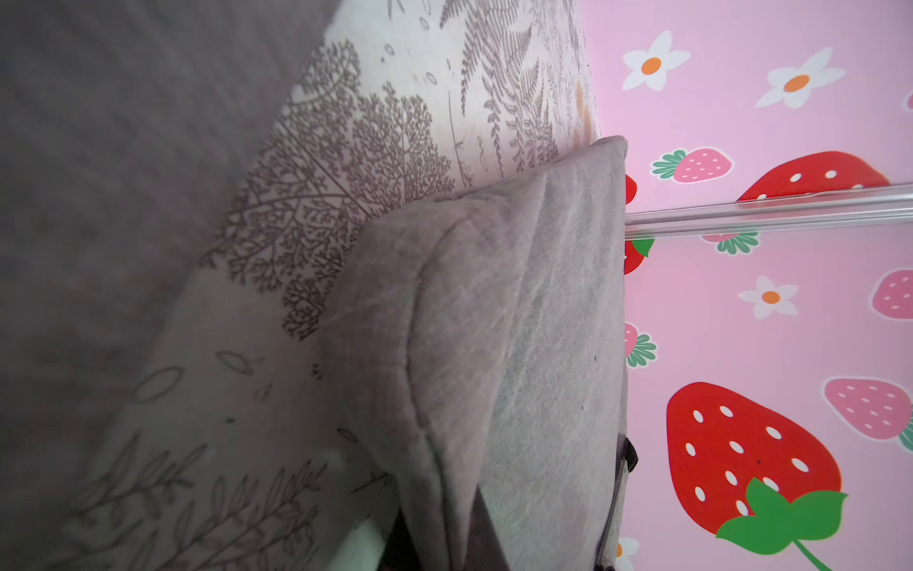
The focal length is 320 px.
To point right at the fern-print cloth at (442, 96), I need to shift 2 millimetres to the left and 96 millimetres up.
The approach depth from the fingertips to the fern-print cloth at (442, 96) is about 70 millimetres.
